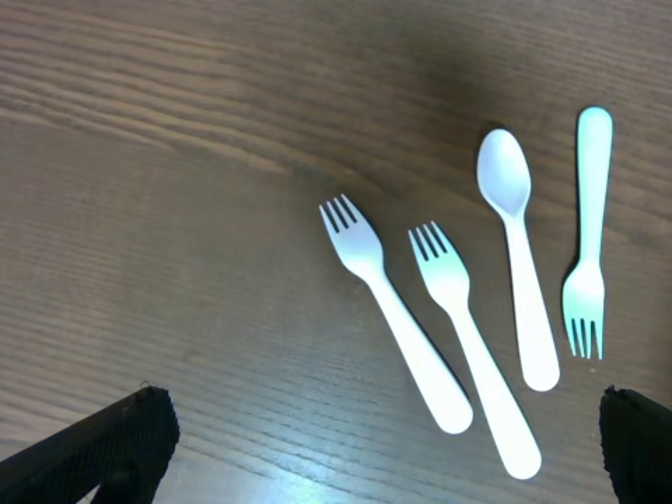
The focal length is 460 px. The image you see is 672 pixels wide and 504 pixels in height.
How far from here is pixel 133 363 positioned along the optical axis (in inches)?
11.20

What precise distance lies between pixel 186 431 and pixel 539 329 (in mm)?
218

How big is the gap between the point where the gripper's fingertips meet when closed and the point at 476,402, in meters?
0.194

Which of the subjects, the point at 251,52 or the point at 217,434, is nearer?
the point at 217,434

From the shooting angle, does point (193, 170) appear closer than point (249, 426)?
No

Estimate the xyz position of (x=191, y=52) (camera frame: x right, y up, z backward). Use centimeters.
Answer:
(-9.6, 13.3, -31.3)

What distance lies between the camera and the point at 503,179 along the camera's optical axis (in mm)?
277

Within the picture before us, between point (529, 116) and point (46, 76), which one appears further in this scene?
point (46, 76)

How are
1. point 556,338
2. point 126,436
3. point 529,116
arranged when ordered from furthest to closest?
point 529,116 → point 556,338 → point 126,436

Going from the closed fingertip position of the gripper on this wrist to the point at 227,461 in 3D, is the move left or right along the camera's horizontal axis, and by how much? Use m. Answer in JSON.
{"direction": "left", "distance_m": 0.071}

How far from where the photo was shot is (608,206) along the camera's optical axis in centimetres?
27.5

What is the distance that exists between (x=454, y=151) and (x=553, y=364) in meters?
0.146

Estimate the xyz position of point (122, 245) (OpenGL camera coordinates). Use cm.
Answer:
(-13.2, 0.4, -29.6)

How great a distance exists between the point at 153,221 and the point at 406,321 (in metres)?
0.170

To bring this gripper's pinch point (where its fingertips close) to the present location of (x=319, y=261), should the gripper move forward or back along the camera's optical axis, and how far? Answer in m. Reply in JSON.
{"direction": "forward", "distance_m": 0.190}

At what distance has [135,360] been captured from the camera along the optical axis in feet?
0.933

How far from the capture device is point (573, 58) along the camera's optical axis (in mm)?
291

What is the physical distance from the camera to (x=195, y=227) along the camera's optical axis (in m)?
0.294

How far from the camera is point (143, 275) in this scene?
29.2cm

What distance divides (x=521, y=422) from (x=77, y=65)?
36.4 centimetres

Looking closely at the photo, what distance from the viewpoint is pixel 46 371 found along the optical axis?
0.288m

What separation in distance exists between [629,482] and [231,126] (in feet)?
0.928

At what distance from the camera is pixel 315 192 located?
291 millimetres

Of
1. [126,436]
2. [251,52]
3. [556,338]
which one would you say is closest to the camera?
[126,436]

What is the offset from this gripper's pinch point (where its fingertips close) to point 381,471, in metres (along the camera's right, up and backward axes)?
(0.018, -0.094, -0.168)

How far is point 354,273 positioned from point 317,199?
53 mm

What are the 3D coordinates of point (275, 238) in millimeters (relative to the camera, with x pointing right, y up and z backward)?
(-37, 8, -289)
